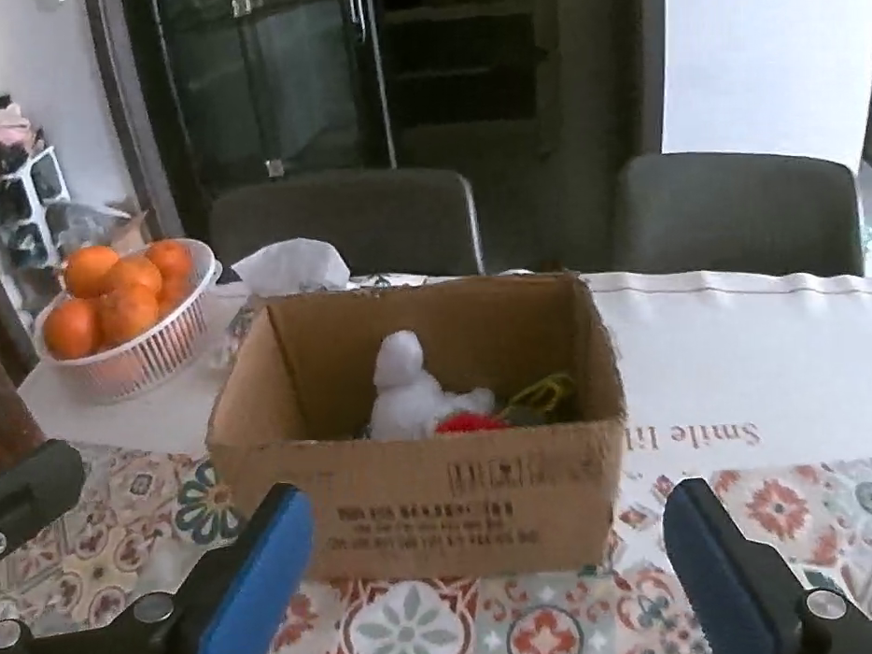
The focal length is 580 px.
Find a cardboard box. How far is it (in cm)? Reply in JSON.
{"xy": [521, 500], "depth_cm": 31.9}
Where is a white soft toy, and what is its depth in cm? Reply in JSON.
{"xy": [412, 399], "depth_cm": 41.6}
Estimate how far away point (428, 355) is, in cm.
43.5
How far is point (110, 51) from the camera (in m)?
1.271
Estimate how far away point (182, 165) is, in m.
1.614
